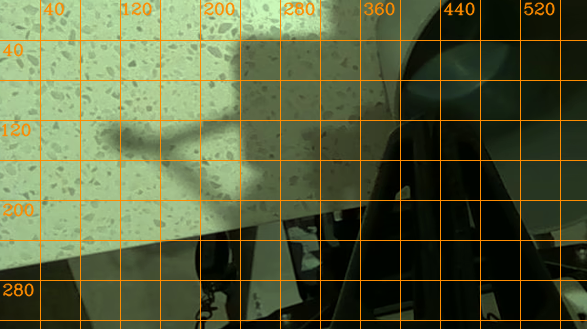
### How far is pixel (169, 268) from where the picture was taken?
129.2 cm.

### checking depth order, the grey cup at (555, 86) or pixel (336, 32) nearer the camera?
The grey cup at (555, 86).

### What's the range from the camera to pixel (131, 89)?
26.4 cm.

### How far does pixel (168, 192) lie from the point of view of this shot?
28.0 cm.

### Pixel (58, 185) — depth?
27.9 cm.

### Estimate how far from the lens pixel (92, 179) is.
27.8 cm.

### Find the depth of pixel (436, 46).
25.2 cm.

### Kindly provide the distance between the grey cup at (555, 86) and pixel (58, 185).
21.3 cm.

